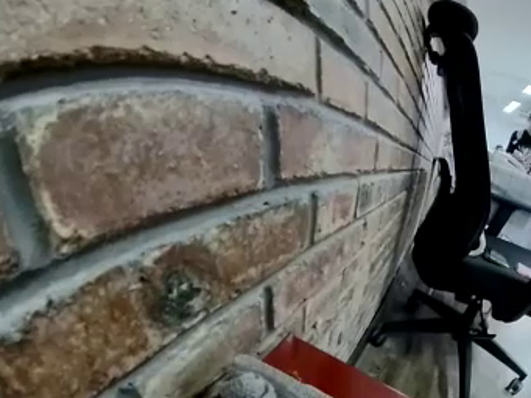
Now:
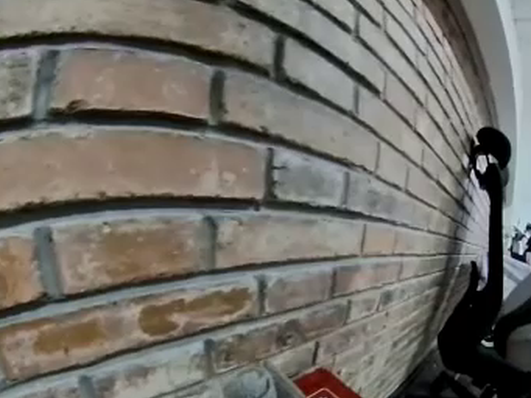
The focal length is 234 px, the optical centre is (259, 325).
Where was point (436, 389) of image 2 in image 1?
[411, 310]
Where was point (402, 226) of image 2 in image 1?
[373, 77]
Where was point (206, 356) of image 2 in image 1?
out of view
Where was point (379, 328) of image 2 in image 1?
[357, 247]
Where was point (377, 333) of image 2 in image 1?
[355, 254]
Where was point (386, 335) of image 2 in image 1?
[364, 256]
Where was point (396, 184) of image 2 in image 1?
[355, 2]
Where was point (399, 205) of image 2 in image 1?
[365, 40]
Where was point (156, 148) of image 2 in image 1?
out of view
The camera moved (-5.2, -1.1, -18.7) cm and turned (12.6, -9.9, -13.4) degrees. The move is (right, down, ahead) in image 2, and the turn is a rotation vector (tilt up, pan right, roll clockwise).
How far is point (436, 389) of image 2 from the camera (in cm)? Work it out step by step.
In image 1: (411, 310)
Lens distortion: too large to triangulate
Depth ~ 106.9 cm
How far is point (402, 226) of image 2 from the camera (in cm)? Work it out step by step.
In image 1: (373, 77)
Lens distortion: too large to triangulate
Depth ~ 38.3 cm
